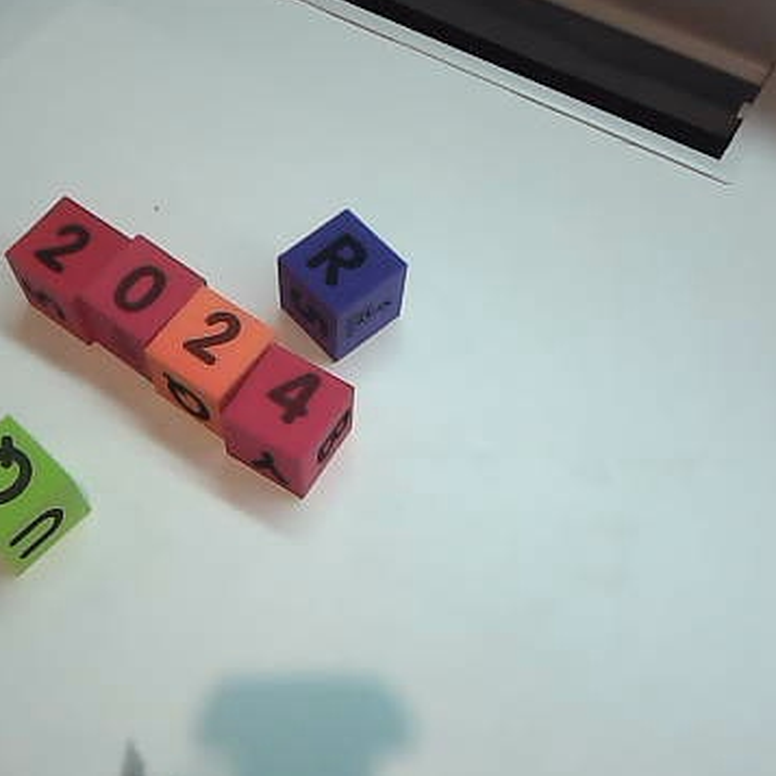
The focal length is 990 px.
> For grasp planning: is the width of the purple block located at [338, 279] more than 3 cm? Format: JSON
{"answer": true}
> With an aperture of 10 cm, is the gripper too narrow for the orange block located at [207, 348]? Format: JSON
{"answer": false}
> Which side of the orange block located at [207, 348] is the purple block located at [338, 279] on in the image, left or right? Format: JSON
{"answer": "right"}
> To reach the red cube located at [290, 414], does the green block located at [5, 483] need to go left or right, judging by the image? Format: JSON
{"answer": "right"}
> The green block located at [5, 483] stays where it is. Does the purple block located at [338, 279] need to move up or down in the image to get there? Format: JSON
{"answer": "down"}
